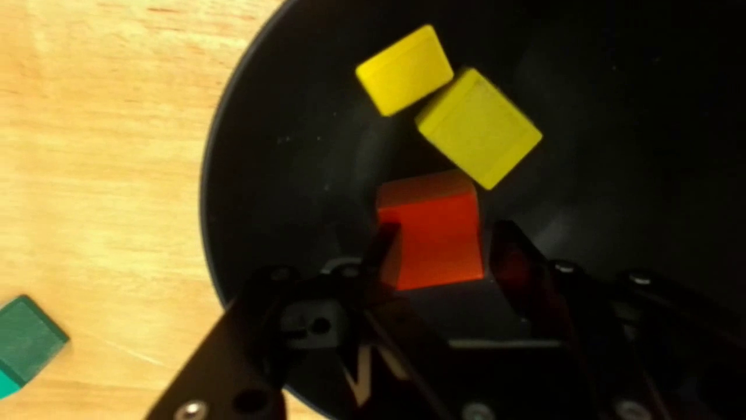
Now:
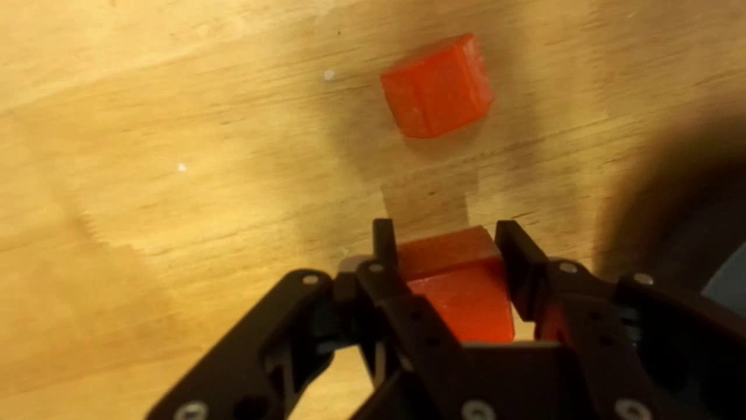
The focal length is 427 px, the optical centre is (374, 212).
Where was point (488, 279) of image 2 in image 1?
moved
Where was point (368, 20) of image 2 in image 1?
out of view
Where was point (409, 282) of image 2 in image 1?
on the gripper
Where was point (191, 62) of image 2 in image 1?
out of view
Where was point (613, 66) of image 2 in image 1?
out of view
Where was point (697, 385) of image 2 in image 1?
on the gripper
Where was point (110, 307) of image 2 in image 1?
out of view
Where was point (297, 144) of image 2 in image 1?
out of view
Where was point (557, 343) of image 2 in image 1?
on the gripper
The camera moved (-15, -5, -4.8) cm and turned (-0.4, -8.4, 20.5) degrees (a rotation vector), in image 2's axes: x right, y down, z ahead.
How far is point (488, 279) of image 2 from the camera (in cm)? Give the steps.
Same point in image 1: it moved, so can't triangulate
Depth by eye ≈ 14.6 cm
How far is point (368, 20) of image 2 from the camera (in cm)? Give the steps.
Same point in image 1: out of view, so can't triangulate
Depth by eye ≈ 18.0 cm
